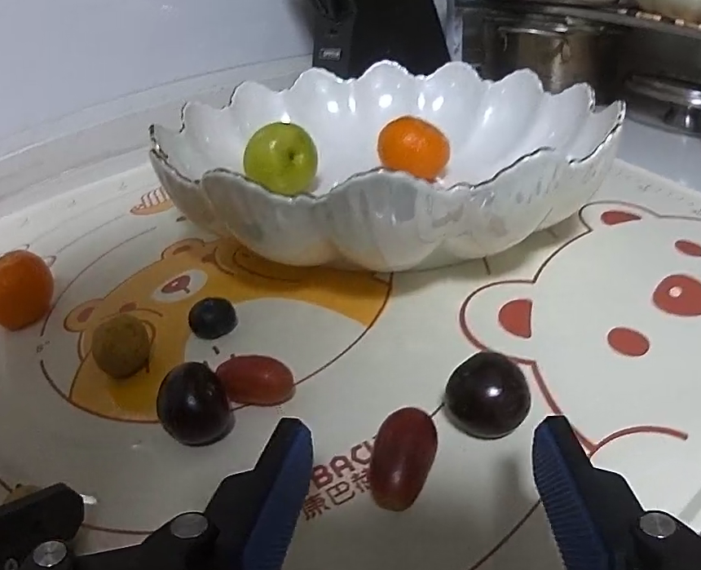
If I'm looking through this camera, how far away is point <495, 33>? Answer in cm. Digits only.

57.1

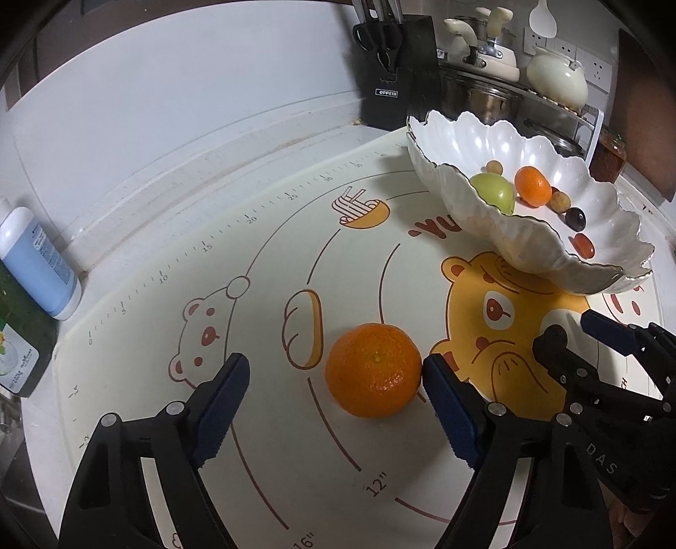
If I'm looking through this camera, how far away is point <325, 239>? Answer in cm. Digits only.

20.6

